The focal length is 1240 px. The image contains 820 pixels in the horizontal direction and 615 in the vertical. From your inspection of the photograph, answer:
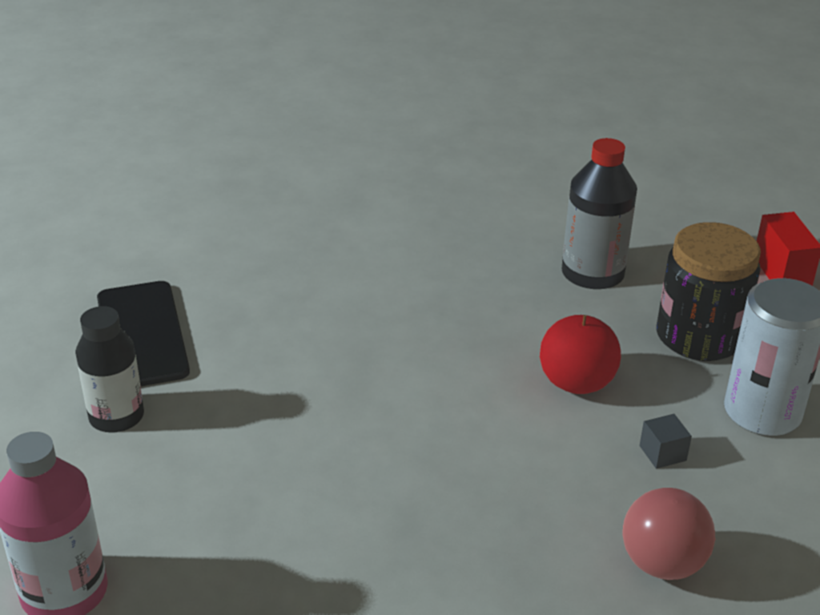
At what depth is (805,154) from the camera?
1415 mm

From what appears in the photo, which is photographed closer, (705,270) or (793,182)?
(705,270)

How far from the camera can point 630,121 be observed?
4.828 ft

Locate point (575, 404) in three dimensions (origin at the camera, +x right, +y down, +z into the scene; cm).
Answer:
(14.3, 8.4, 107.3)

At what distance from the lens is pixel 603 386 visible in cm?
106.5

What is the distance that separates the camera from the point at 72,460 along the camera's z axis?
101.1cm

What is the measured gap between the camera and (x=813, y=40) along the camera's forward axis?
5.422ft

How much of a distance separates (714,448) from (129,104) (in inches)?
32.58

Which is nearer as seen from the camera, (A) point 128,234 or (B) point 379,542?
(B) point 379,542

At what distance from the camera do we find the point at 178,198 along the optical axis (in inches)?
52.13

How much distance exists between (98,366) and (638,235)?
1.895ft

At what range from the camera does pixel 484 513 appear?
3.186 feet

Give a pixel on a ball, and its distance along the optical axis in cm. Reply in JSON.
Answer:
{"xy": [669, 533], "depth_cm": 88.0}

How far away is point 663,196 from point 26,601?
787 mm

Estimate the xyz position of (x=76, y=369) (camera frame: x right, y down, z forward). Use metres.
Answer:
(-0.296, 0.055, 1.101)

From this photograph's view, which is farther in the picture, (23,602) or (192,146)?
(192,146)

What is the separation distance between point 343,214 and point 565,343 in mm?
351

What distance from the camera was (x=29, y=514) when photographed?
0.821 metres
